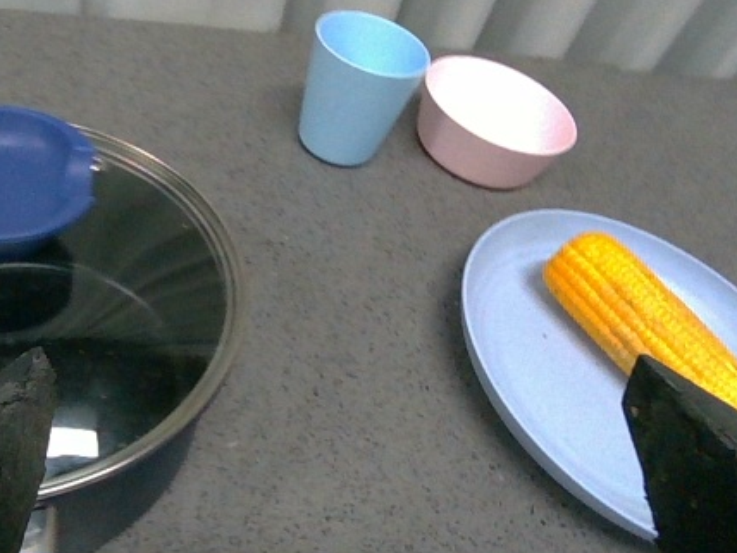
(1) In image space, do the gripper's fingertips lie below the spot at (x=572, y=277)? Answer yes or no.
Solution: Yes.
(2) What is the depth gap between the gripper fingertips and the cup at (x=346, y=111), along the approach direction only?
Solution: Approx. 35.0 cm.
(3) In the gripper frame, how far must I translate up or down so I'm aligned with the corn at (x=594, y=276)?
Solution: The gripper's vertical error to the corn at (x=594, y=276), expressed in its own frame, is 13.5 cm down.
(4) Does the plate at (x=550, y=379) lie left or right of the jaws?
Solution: It's right for the plate at (x=550, y=379).
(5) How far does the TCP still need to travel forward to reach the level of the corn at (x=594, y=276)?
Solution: Approx. 24.3 cm.
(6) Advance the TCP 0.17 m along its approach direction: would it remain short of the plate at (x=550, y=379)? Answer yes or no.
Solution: Yes.
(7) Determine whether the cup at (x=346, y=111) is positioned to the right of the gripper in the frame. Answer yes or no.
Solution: Yes.
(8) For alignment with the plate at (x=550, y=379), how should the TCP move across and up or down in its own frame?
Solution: It's 14.4 cm to the right and 18.3 cm down in the gripper's frame.
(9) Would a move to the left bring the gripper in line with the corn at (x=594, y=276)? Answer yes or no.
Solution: No.
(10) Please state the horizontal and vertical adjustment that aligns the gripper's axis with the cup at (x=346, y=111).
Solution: The alignment correction needed for the cup at (x=346, y=111) in the tool frame is 3.9 cm to the right and 7.6 cm down.
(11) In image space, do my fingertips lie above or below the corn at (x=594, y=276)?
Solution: The fingertips appear below the corn at (x=594, y=276) in the 2D image.
